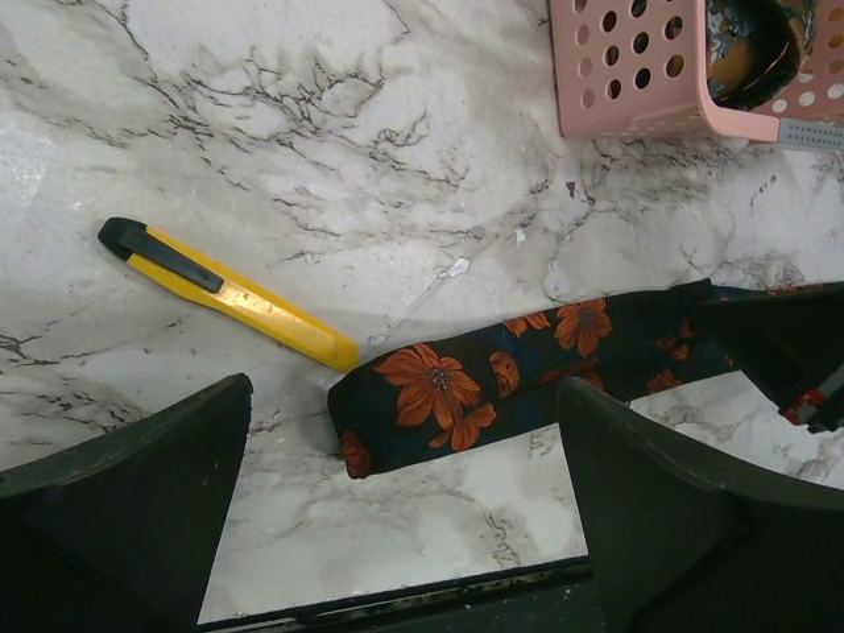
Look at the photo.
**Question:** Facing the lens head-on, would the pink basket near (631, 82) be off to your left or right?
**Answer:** Left.

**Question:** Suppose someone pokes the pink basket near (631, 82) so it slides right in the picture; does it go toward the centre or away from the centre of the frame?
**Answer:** Away from the centre.

